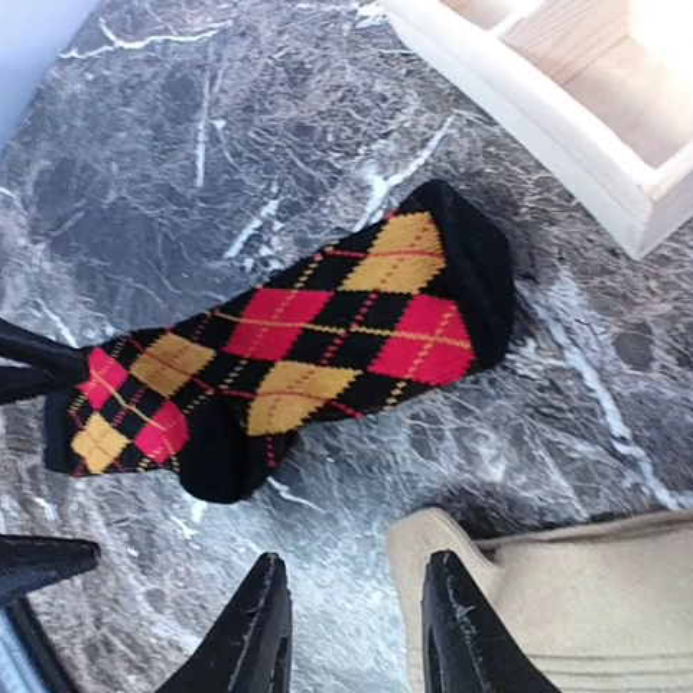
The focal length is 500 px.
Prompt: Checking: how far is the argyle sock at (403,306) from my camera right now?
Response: ~19 centimetres

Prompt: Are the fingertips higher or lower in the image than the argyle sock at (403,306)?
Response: lower

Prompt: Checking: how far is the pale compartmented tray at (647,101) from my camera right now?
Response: ~16 centimetres

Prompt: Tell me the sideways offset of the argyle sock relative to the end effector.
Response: right 2 centimetres

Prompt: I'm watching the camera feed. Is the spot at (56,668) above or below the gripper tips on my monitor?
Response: below

